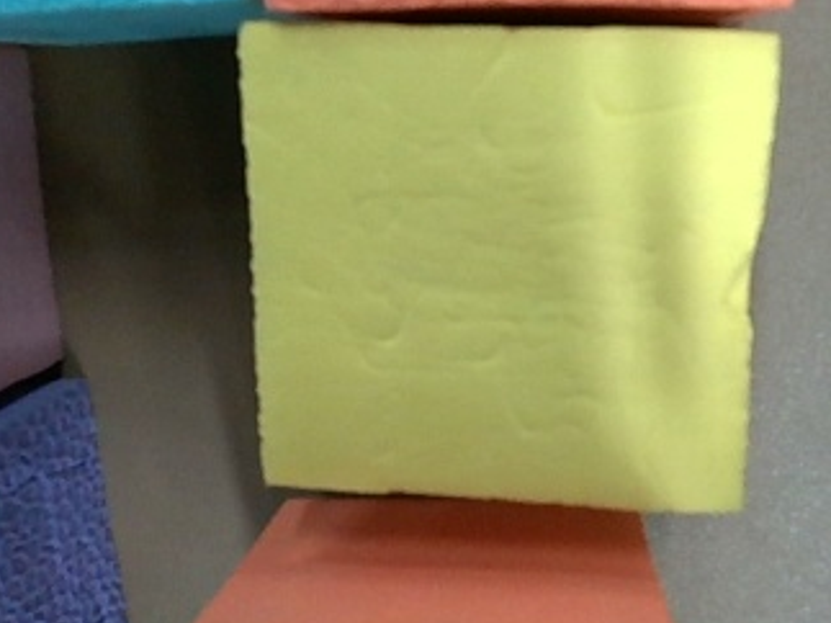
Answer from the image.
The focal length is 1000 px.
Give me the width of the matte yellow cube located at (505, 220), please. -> Best guess: 0.06 m.
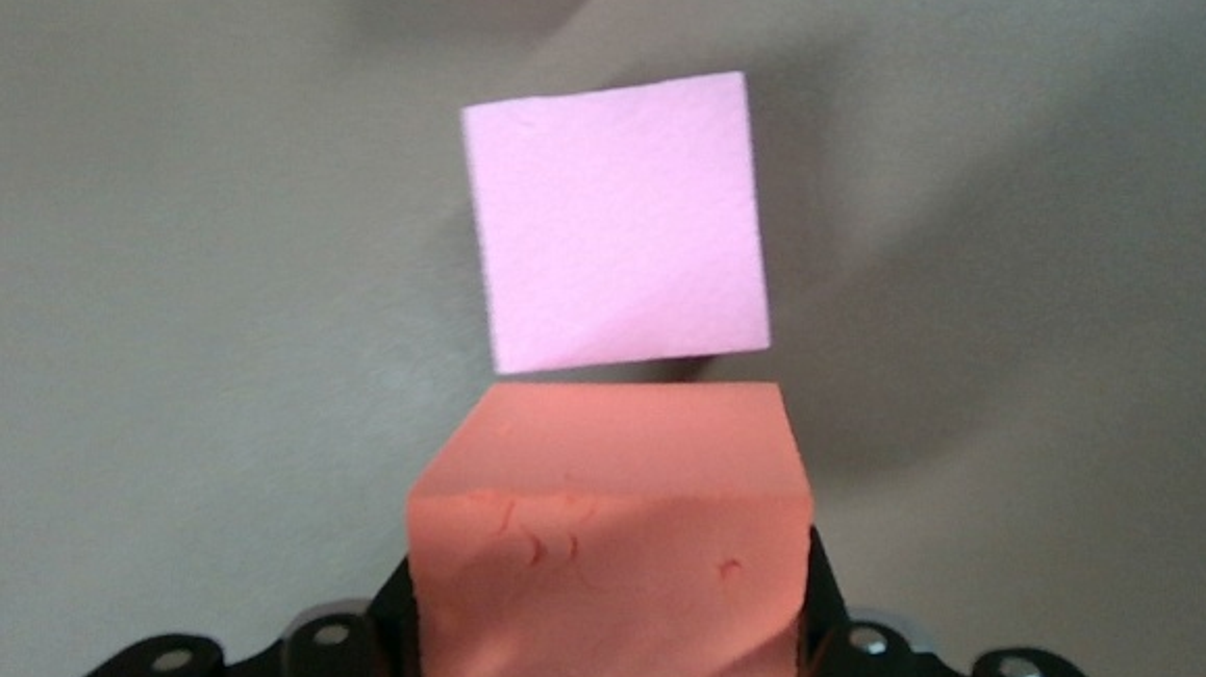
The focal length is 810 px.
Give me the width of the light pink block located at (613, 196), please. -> Best guess: 0.06 m.
